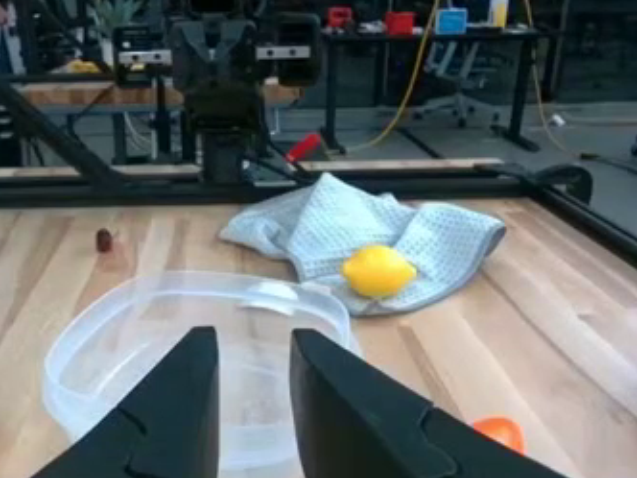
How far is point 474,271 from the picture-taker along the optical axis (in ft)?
1.905

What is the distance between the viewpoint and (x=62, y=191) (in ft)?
2.378

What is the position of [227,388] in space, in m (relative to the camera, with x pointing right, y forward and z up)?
(-0.059, 0.398, -0.096)

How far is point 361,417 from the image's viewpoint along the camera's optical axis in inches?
2.95

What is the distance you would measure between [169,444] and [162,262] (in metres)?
0.540

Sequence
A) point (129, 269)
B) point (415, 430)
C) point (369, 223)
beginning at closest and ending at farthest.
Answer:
point (415, 430), point (129, 269), point (369, 223)

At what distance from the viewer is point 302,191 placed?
0.698 meters

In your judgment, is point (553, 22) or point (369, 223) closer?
point (369, 223)

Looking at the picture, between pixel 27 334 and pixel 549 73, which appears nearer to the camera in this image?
pixel 27 334

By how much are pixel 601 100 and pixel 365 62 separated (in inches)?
73.81

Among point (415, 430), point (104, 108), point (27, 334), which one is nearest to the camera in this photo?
point (415, 430)

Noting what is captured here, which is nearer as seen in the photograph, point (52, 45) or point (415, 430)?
point (415, 430)

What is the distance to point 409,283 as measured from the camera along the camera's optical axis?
551 mm

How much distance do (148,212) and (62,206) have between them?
111 mm

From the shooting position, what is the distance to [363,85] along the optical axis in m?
5.031

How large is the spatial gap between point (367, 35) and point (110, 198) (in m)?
3.391

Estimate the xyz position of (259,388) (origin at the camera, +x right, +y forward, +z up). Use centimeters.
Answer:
(-3.9, 40.3, -9.6)

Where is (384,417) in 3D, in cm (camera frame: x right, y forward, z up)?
(0.7, 7.5, -2.1)

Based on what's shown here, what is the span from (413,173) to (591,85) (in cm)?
496.6

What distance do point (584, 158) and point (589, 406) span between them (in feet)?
14.306

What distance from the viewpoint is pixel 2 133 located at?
177.0 centimetres

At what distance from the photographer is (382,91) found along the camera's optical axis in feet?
16.603

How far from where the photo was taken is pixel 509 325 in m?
0.508
